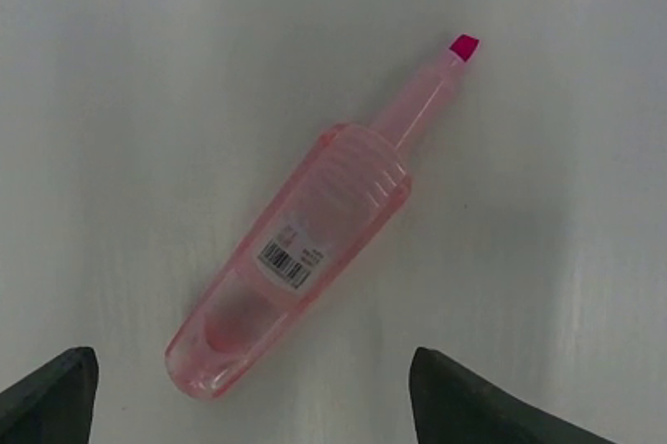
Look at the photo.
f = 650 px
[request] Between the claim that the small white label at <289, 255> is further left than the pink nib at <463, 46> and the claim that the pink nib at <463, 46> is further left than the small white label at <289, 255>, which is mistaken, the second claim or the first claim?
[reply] the second claim
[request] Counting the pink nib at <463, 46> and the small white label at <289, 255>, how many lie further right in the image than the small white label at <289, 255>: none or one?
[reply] one
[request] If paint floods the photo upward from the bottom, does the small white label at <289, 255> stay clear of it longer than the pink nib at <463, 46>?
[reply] no
